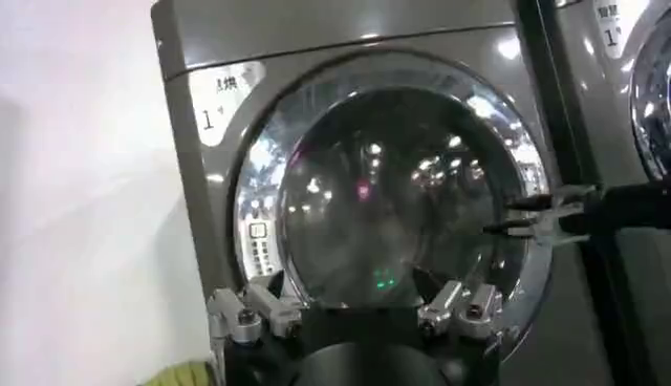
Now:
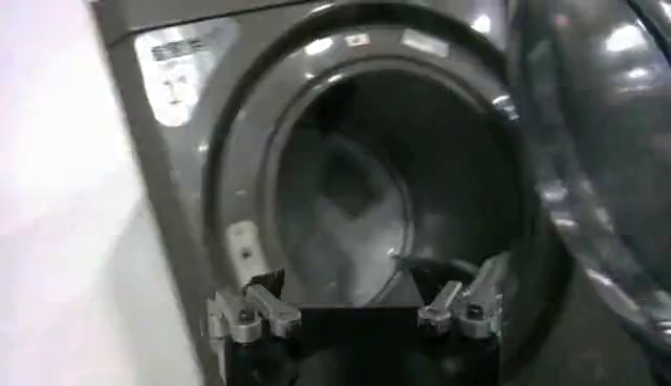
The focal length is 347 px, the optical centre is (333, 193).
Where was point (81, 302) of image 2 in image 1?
[129, 268]
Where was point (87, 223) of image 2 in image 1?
[140, 203]
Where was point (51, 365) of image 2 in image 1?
[103, 316]
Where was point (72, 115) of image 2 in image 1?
[137, 110]
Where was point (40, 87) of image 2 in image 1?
[115, 85]
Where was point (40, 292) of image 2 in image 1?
[100, 255]
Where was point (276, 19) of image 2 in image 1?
[296, 64]
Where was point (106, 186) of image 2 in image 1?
[158, 173]
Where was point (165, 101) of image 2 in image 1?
[203, 126]
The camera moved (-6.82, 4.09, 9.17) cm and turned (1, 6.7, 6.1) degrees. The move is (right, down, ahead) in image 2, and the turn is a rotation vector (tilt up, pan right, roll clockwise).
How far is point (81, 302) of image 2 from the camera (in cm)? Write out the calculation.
In image 1: (129, 268)
Lens distortion: small
Without the rotation = (129, 268) rotated by (-1, -6.7, -6.1) degrees = (80, 306)
Shift in y = 306 - 302 = 4 px, too small to triangulate
Depth: about 90.4 cm
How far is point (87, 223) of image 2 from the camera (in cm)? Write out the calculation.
In image 1: (140, 203)
Lens distortion: small
Without the rotation = (140, 203) rotated by (-1, -6.7, -6.1) degrees = (85, 234)
Shift in y = 234 - 223 = 11 px
Pixels from centre = 234 - 193 = 41 px
Depth = (focal length * move down - pixels from centre * move ahead) / shift = (347 * 4.09 - 41 * 9.17) / 11 = (1419.23 - 375.97) / 11 = 1043.26 / 11 = 94.8 cm
